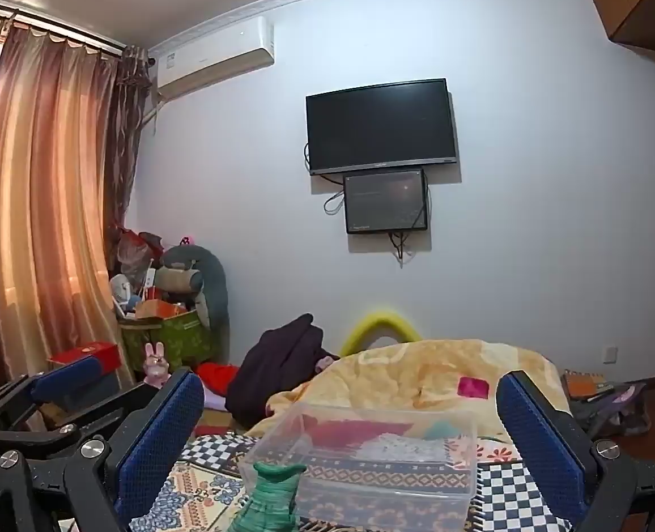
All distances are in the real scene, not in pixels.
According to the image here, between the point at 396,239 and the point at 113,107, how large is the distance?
205.9 cm

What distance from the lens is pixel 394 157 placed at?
1.599 meters

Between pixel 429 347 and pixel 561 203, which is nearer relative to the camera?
pixel 429 347

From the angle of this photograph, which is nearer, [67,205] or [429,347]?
[429,347]

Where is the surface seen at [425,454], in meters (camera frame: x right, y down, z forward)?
(0.132, 0.259, 0.419)

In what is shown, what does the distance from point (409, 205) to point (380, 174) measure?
8.21 inches

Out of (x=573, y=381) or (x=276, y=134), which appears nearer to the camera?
(x=573, y=381)

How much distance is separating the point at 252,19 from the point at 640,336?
2881 mm

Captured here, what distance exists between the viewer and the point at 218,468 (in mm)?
440

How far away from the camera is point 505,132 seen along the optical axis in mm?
1484

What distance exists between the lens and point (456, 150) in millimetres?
1567

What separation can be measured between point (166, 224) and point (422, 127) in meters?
1.674

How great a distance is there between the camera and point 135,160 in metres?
2.117

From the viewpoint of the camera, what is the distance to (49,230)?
4.856 feet

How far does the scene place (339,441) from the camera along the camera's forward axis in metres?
0.471

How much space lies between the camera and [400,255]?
1714mm

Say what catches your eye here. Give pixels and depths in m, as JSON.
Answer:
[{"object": "bedspread", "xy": [523, 526], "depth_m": 0.253}]

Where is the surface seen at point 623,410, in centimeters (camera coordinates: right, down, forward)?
(128.9, 62.6, 102.4)
